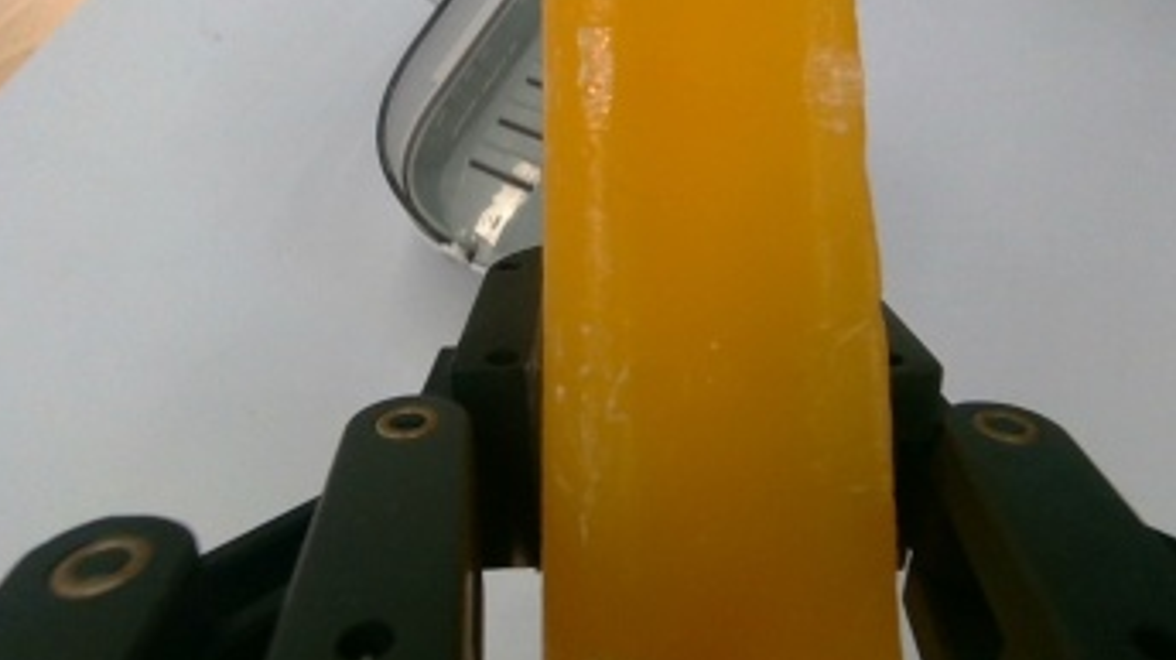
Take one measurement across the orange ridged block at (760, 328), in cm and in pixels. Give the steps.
Real size ≈ 3.4 cm
Opposite edges: (545, 328), (880, 328)
Size in pixels = 880 - 545 = 335 px
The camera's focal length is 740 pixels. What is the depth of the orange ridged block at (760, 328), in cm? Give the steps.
Distance = focal length · real size / size in pixels = 740 · 3.4 / 335 = 7.5 cm
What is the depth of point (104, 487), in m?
0.241
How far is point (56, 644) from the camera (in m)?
0.052
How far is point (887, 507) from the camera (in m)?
0.071
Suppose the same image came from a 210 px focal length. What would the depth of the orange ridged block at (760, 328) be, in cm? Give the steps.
Distance = focal length · real size / size in pixels = 210 · 3.4 / 335 = 2.1 cm
